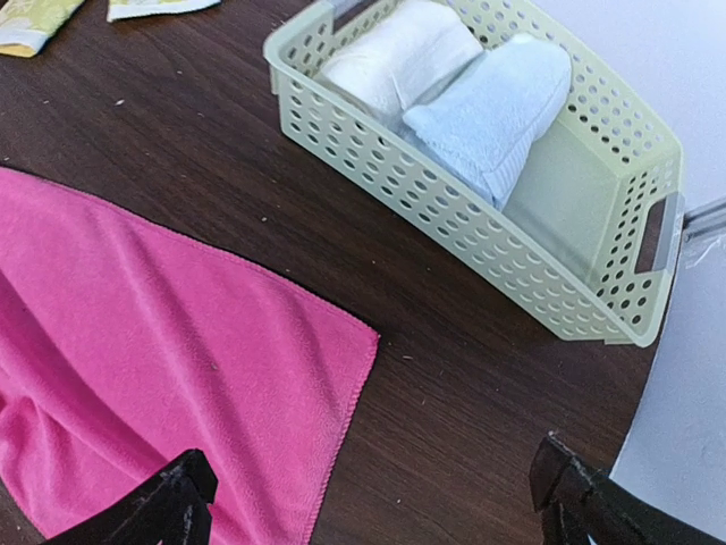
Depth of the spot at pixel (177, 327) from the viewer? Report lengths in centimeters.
21.6
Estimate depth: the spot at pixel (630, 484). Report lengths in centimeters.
25.2
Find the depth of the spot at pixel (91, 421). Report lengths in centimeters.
19.0
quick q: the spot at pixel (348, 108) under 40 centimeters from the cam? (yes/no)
yes
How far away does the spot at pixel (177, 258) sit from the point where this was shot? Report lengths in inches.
8.9
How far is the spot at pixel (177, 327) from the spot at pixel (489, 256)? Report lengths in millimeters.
198
